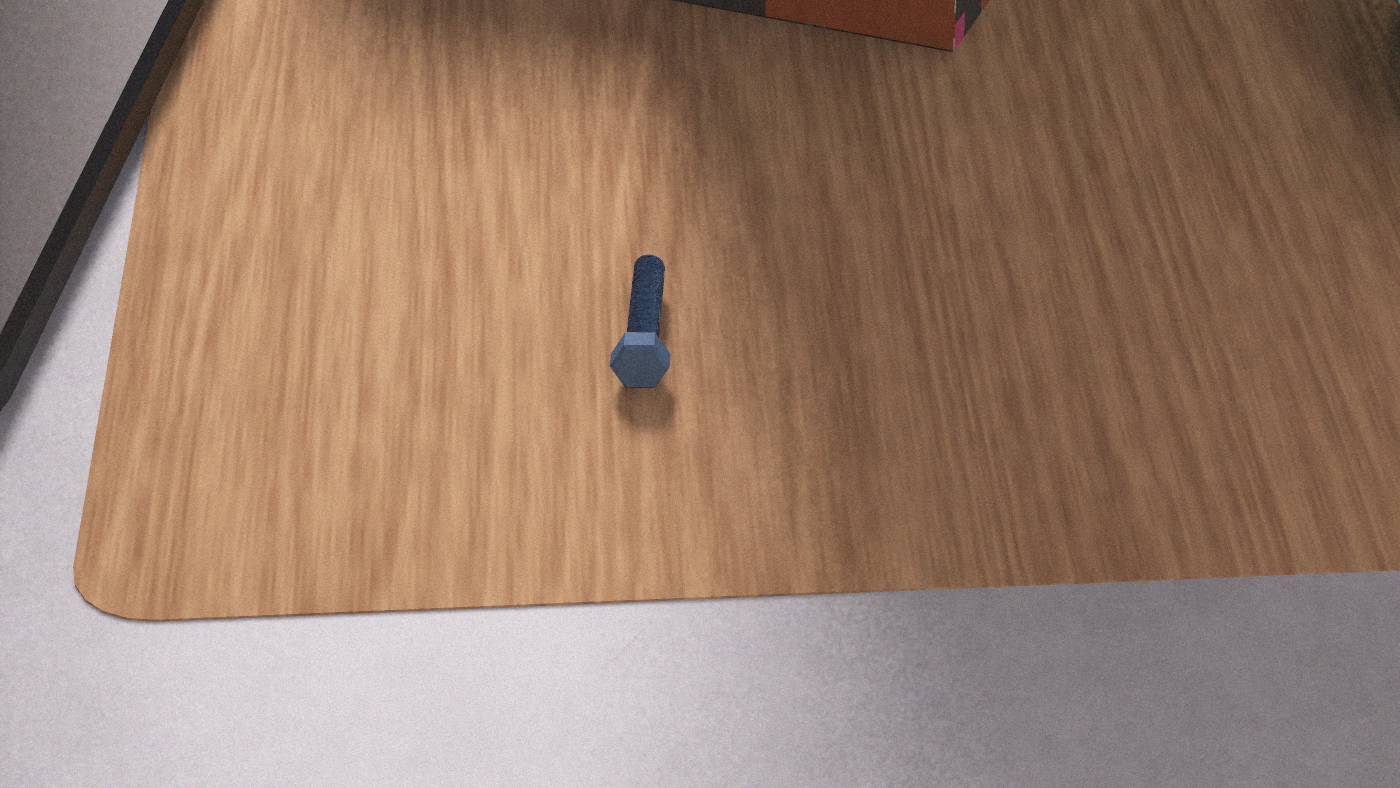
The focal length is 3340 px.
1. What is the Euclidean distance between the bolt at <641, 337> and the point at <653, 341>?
approx 0.2 centimeters
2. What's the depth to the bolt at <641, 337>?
Roughly 49.9 centimeters.
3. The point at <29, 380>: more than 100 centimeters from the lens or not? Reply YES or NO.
NO
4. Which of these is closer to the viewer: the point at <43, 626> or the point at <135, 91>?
The point at <43, 626>, I think.
